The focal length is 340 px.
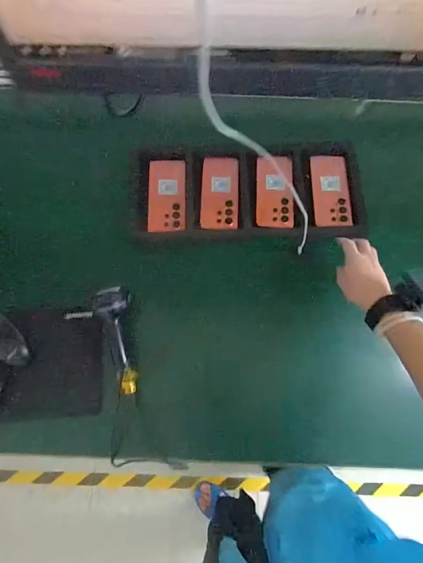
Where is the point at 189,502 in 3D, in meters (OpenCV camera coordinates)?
(-0.072, 0.732, 1.115)

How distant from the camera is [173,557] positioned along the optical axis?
3.372ft

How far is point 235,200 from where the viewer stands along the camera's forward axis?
691 millimetres

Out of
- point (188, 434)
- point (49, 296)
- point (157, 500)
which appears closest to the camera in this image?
point (49, 296)

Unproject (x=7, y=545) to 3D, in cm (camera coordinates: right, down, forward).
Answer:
(-70.3, 91.3, 116.1)

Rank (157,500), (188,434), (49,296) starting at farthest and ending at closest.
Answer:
(157,500) → (188,434) → (49,296)

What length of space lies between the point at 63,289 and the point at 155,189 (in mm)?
273

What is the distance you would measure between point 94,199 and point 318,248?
0.457m

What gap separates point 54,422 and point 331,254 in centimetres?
61.8

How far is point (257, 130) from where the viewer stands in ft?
2.269

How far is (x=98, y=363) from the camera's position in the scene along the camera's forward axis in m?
0.675

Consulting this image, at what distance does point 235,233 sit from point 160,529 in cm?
99.9

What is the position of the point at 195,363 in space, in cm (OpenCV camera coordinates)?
(-3.5, 17.9, 72.8)

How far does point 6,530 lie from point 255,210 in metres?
1.377

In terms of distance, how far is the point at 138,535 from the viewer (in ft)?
3.603

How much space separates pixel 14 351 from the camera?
595mm

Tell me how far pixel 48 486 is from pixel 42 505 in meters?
0.066

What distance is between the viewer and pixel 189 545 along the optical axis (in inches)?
40.77

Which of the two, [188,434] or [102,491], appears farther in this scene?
[102,491]

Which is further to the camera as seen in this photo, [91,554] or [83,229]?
[91,554]

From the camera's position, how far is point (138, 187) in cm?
68.6

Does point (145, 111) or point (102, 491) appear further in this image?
point (102, 491)

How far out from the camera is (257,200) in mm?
694
